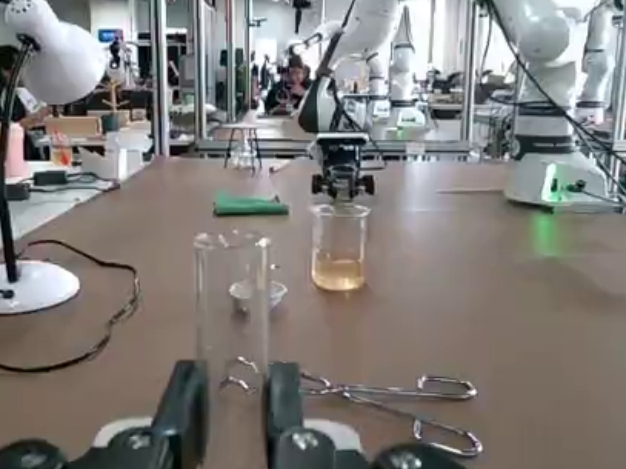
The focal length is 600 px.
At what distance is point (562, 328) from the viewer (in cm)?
66.4

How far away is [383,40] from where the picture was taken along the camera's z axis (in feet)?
4.086

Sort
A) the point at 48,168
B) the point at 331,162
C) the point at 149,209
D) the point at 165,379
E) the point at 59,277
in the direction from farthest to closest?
the point at 48,168
the point at 149,209
the point at 331,162
the point at 59,277
the point at 165,379

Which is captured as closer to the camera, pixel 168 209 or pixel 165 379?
pixel 165 379

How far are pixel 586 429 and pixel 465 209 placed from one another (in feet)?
2.597

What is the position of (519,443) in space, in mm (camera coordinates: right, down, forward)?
(151, 153, 457)

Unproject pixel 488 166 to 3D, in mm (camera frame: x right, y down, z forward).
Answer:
(530, -207, 1845)

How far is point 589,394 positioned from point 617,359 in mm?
89

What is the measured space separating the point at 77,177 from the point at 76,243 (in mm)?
706

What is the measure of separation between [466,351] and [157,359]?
0.302 m

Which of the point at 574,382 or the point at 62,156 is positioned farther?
the point at 62,156

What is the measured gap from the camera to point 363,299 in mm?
737

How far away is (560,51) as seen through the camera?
1175 mm

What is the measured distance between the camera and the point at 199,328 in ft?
0.461

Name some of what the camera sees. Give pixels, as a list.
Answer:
- upright clear test tube [233, 303]

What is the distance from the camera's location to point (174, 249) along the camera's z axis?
3.048ft

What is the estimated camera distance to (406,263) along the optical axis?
0.881 metres

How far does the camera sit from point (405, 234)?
1050 millimetres
